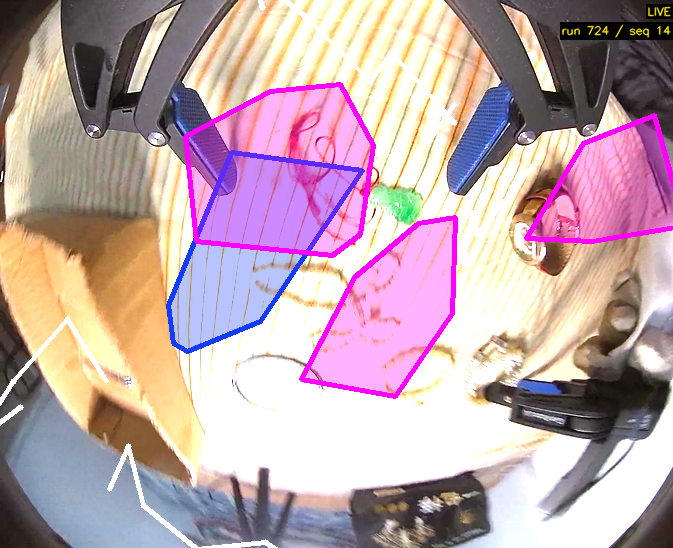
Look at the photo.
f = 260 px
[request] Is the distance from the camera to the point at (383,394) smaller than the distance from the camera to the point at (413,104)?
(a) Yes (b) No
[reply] (b)
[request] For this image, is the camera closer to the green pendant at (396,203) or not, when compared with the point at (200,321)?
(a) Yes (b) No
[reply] (a)
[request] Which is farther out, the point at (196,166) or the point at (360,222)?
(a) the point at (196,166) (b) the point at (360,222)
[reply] (b)
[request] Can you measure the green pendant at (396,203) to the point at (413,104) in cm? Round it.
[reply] 5cm
